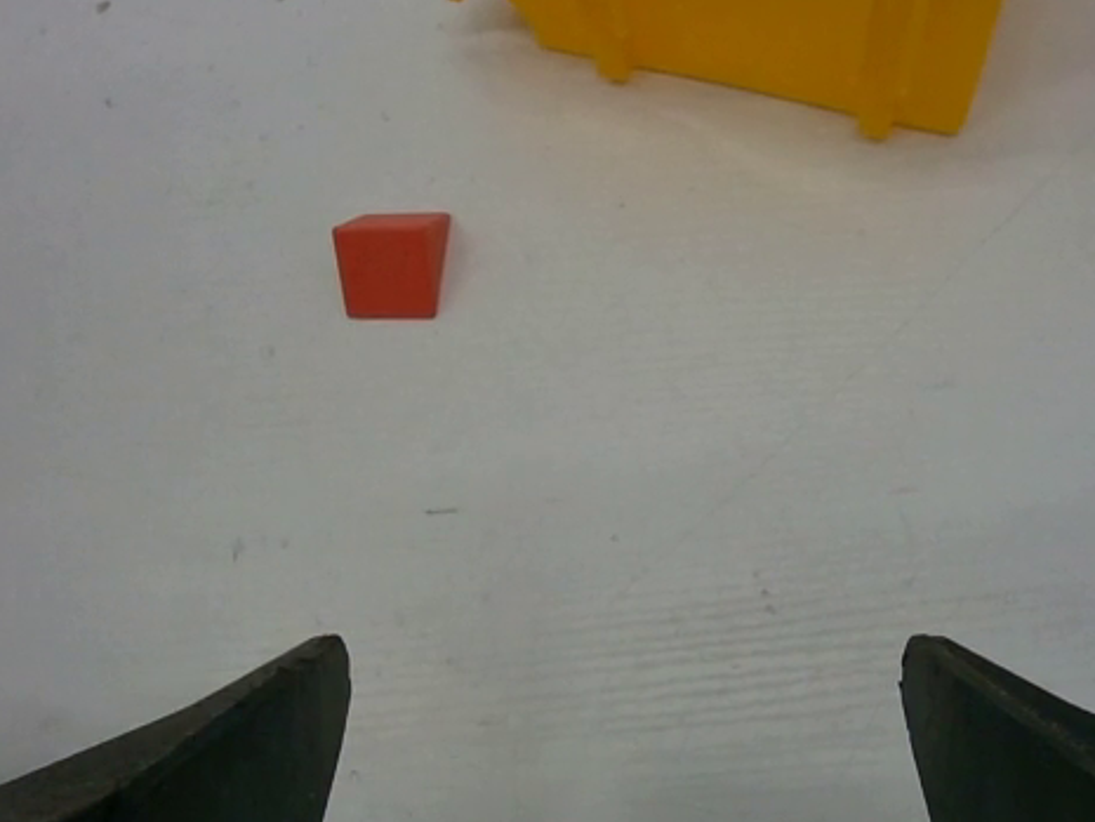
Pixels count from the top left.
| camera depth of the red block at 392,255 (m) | 0.283 |
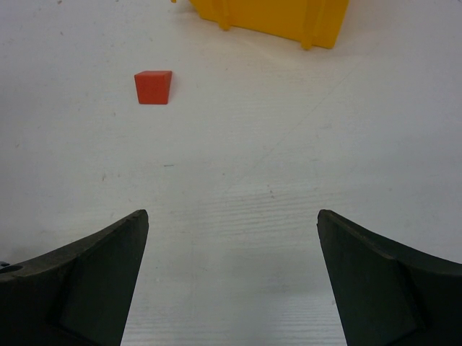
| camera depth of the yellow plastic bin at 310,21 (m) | 0.251 |
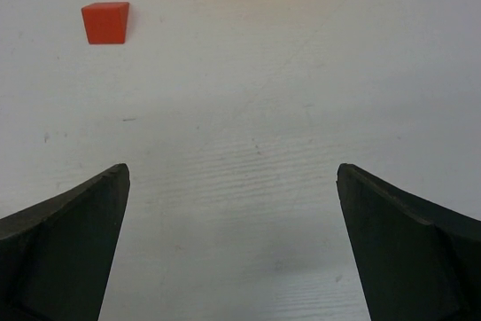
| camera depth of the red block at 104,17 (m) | 0.268 |
